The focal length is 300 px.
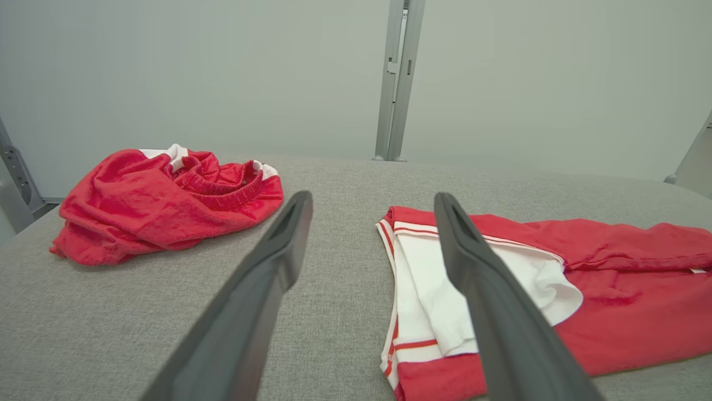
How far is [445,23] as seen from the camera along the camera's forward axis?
666 mm

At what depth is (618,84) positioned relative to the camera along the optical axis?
747mm

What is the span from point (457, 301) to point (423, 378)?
69mm

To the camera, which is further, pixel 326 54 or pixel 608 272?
pixel 326 54

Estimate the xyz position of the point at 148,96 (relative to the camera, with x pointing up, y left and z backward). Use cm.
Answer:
(25.9, 51.9, -72.7)

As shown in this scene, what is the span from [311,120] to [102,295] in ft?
2.008

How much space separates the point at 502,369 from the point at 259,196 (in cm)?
32.6

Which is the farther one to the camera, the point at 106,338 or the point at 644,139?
the point at 644,139

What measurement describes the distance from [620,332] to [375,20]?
0.696 m

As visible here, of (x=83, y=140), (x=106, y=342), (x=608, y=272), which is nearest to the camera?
(x=106, y=342)

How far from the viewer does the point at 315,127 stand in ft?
2.583

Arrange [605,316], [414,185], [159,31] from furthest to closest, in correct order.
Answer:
[159,31], [414,185], [605,316]

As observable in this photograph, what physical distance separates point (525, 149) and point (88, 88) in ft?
3.851

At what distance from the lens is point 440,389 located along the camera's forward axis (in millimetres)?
191

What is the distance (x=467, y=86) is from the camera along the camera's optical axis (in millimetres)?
744

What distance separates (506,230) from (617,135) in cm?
83.8

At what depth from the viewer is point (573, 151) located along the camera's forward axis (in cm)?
85.2

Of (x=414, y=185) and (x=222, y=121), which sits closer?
(x=414, y=185)

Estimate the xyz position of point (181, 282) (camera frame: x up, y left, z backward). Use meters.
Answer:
(-0.072, 0.152, -0.263)

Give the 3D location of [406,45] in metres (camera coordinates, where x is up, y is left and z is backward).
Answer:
(0.373, -0.123, -0.690)

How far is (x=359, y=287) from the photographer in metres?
0.267

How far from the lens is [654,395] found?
0.205m

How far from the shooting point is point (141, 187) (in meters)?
0.282
